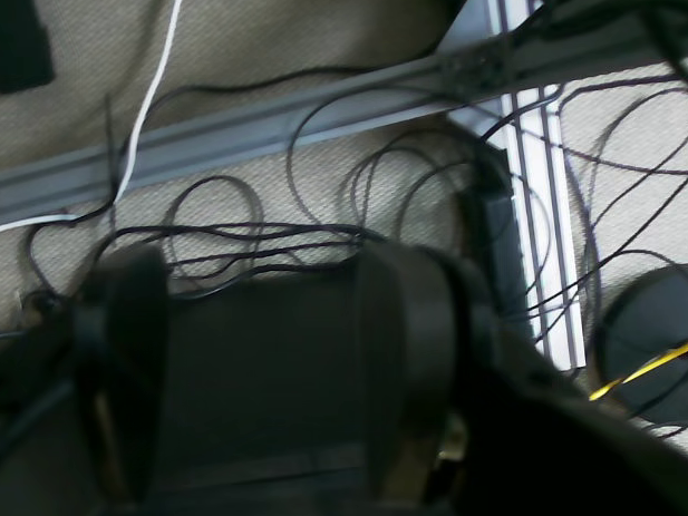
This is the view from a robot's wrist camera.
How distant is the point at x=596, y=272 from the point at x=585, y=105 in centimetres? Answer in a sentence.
Taking depth into account, the point at x=585, y=105 and the point at x=596, y=272 are 21.4 cm apart.
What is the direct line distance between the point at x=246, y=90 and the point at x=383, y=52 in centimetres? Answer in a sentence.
Measured in 3D, the distance from the point at x=246, y=90 to the point at x=383, y=52 is 17.0 cm.
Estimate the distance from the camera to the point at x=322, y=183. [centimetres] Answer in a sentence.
Along the camera's viewing axis, the point at x=322, y=183 is 79.3 cm out.
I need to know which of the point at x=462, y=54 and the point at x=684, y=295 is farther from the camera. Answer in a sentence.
Between the point at x=462, y=54 and the point at x=684, y=295, the greater distance from the camera belongs to the point at x=684, y=295.
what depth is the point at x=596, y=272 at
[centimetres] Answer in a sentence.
Along the camera's viewing axis, the point at x=596, y=272 is 84.5 cm out.
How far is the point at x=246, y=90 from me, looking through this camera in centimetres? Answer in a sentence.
From the lens, the point at x=246, y=90 is about 76.7 cm away.
